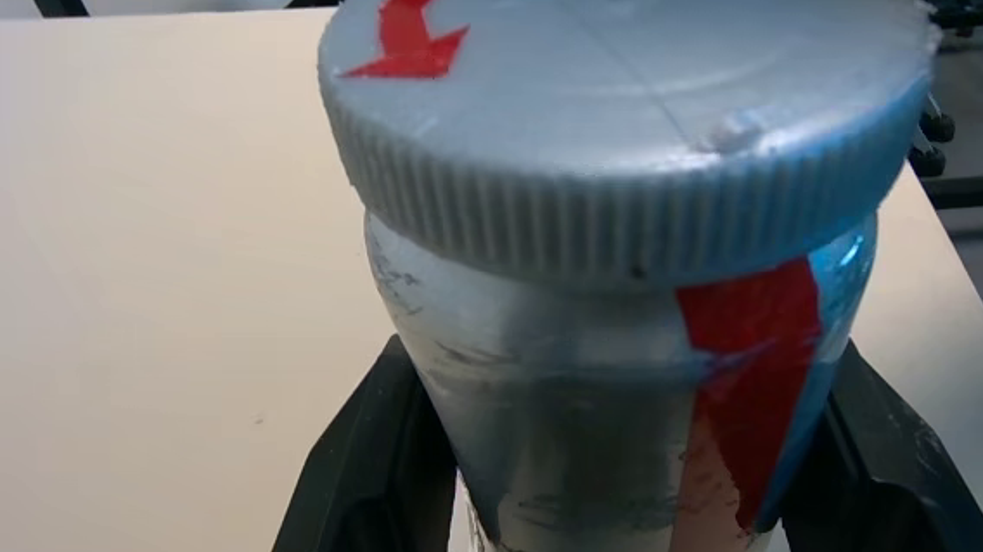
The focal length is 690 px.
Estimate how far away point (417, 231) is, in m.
0.066
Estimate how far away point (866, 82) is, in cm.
6.0
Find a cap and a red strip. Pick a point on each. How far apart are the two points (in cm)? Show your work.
Cap: pixel (597, 99), depth ≈ 5.9 cm
Red strip: pixel (755, 320), depth ≈ 6.7 cm
Gap in the image plane ≈ 2.5 cm
Depth gap = 6.7 - 5.9 = 0.8 cm
Total distance = √(gap in the image plane² + depth gap²) = √(2.5² + 0.8²) = 2.6 cm
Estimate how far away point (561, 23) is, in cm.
7.1
